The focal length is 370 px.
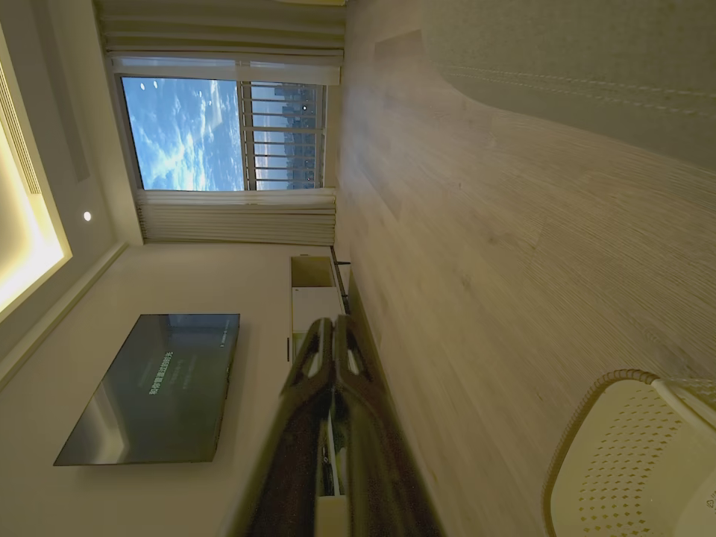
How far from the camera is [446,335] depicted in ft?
3.983

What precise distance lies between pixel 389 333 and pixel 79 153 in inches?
135.08

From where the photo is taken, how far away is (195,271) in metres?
3.431

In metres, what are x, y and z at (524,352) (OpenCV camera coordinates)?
(0.351, 0.179, 0.815)

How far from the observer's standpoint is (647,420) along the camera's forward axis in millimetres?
434

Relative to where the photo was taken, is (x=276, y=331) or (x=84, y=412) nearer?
(x=84, y=412)

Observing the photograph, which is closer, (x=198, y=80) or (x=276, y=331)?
(x=276, y=331)

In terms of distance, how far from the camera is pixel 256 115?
12.351 ft

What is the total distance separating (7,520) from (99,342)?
47.30 inches

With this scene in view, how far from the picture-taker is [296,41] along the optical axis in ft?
10.938

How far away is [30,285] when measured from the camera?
2.628 m

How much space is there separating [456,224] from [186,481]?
65.44 inches

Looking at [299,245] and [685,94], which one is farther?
[299,245]

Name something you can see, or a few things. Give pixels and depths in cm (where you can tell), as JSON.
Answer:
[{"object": "wall-mounted television", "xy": [160, 388], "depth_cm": 204.7}, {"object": "basket", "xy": [644, 456], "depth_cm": 46.3}, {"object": "window", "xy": [220, 134]}]

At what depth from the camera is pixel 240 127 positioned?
3.767 m

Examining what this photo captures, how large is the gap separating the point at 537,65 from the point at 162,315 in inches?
113.50

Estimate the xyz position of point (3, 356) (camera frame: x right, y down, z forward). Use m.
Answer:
(-2.412, 0.599, 2.318)

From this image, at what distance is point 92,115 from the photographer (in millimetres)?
3266
